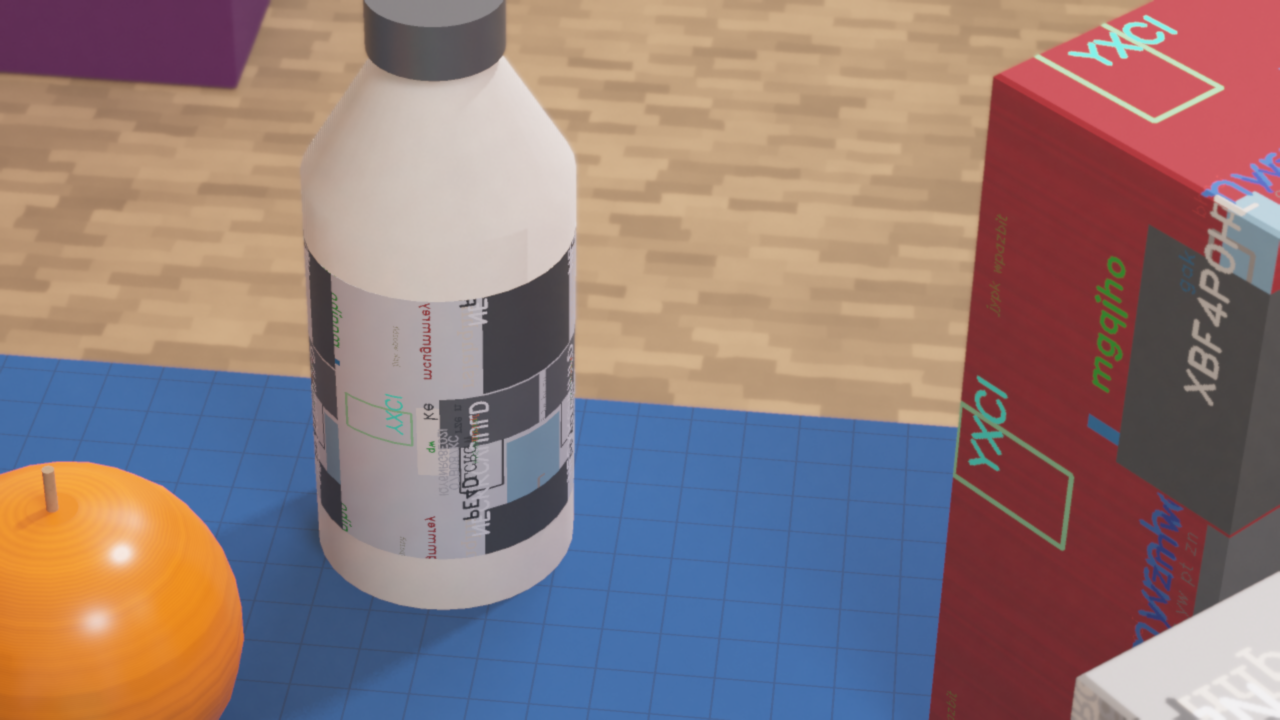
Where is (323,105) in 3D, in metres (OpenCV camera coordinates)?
(-0.213, -0.172, 2.133)

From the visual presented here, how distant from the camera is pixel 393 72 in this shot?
657 mm

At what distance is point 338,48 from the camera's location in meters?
2.193

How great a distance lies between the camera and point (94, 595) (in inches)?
24.81

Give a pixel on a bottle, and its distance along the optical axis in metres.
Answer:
(441,314), 0.673 metres

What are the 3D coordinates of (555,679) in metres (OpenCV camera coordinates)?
(-0.019, 0.071, 0.704)

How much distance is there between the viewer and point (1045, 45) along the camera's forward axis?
7.265 feet

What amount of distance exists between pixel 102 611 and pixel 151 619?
0.010m

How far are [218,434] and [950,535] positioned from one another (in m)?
0.211

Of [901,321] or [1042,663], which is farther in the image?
[901,321]

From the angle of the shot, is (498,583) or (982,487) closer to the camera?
(982,487)

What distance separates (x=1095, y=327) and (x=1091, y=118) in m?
0.041

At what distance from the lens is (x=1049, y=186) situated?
579 millimetres

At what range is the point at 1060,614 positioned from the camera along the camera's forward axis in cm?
62.5

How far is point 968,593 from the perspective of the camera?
2.119 ft

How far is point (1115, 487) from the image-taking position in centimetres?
59.7

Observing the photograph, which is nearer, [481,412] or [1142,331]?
[1142,331]

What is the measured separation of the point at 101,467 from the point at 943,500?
20.9 centimetres
